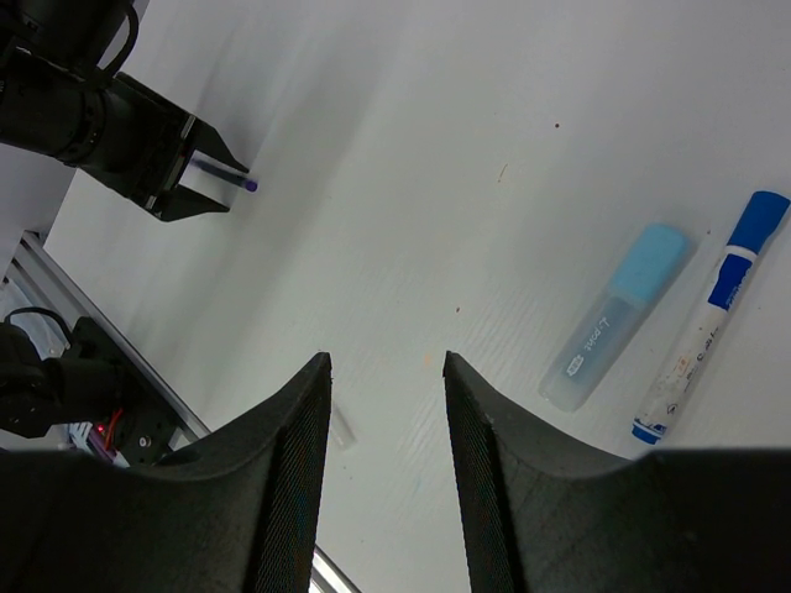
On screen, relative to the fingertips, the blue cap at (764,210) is higher.
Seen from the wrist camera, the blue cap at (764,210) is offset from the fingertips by 19 centimeters to the right.
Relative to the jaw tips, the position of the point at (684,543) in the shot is lower.
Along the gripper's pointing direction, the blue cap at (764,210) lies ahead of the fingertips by 11 centimeters.
